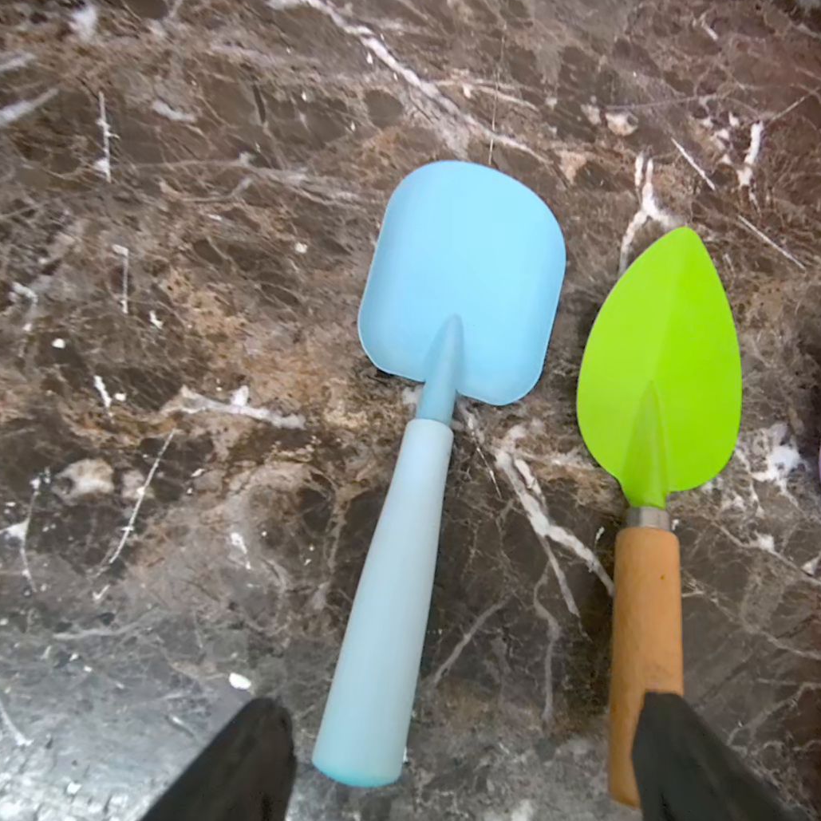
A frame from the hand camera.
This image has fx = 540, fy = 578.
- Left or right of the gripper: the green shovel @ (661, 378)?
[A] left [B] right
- B
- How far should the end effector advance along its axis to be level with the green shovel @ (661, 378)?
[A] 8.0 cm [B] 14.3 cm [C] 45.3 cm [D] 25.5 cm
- B
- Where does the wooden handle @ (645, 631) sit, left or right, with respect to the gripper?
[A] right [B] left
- A
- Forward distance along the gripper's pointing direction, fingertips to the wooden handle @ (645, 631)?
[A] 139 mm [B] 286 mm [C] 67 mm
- C
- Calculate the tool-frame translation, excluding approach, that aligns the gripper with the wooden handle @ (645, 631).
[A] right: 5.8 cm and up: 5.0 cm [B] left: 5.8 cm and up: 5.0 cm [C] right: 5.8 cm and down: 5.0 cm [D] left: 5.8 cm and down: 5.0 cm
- C
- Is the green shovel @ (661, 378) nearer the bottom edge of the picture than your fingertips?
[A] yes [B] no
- B
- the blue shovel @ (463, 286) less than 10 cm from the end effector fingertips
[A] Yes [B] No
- B
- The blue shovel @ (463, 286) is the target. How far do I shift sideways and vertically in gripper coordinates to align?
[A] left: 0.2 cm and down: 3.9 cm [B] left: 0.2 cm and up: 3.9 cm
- B
